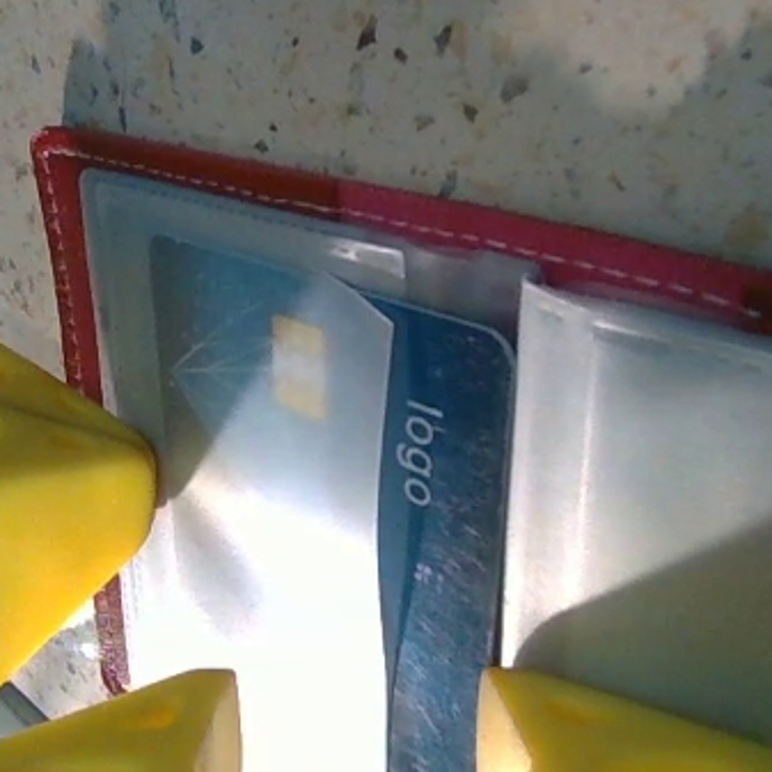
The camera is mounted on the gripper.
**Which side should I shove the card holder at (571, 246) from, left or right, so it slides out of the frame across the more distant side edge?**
right

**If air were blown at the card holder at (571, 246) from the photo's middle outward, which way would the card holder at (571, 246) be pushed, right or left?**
right

